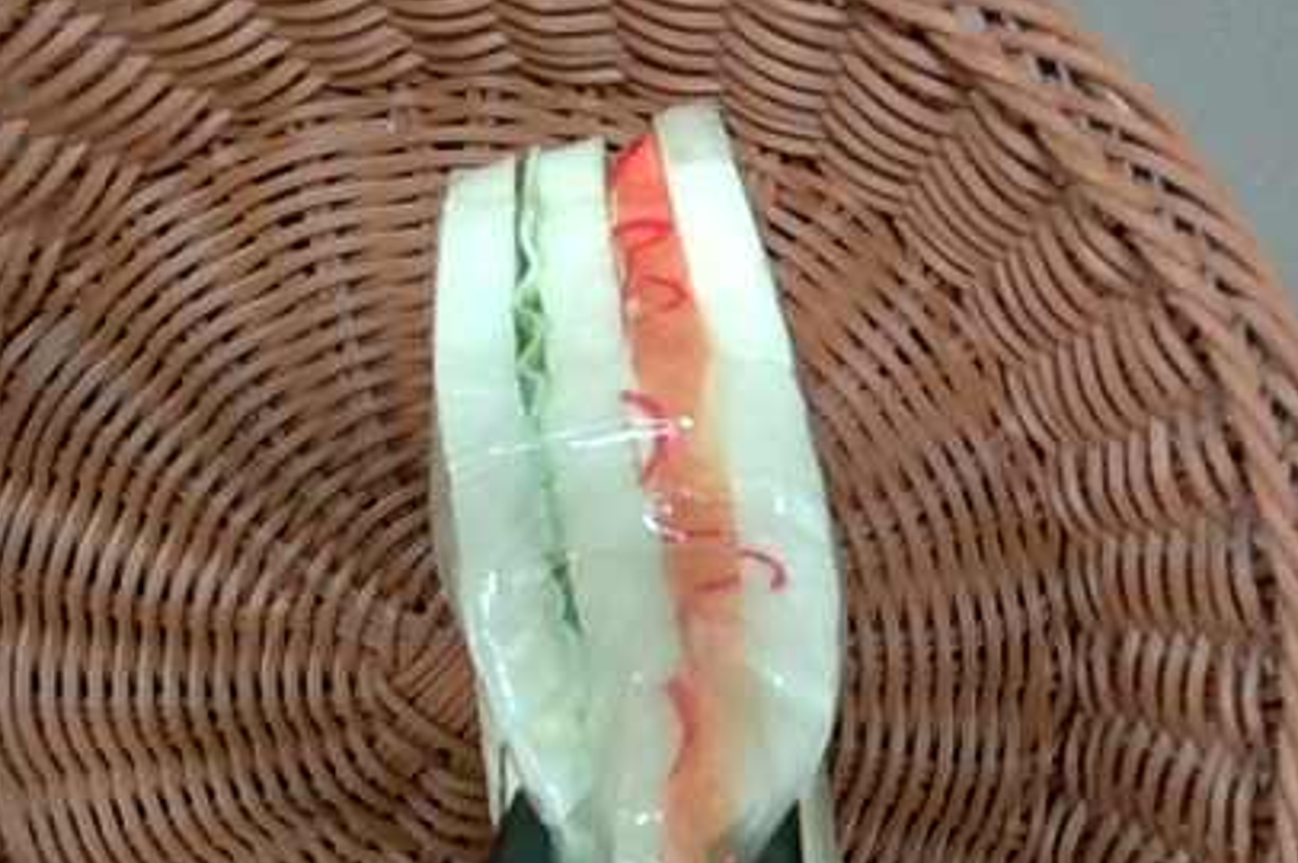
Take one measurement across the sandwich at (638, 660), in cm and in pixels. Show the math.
True size ≈ 4.5 cm
Edge pixels: (478, 679), (843, 638)
Size in the image = √((843 − 478)² + (679 − 638)²) = 367 px
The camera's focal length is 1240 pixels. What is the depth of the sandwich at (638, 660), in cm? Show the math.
Distance from the camera = focal length × true size ÷ size in the image = 1240 × 4.5 ÷ 367 = 15.2 cm
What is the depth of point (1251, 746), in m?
0.21
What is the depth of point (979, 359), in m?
0.23
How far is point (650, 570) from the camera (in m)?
0.15
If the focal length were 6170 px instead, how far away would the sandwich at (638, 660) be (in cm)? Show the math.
Distance from the camera = focal length × true size ÷ size in the image = 6170 × 4.5 ÷ 367 = 75.7 cm
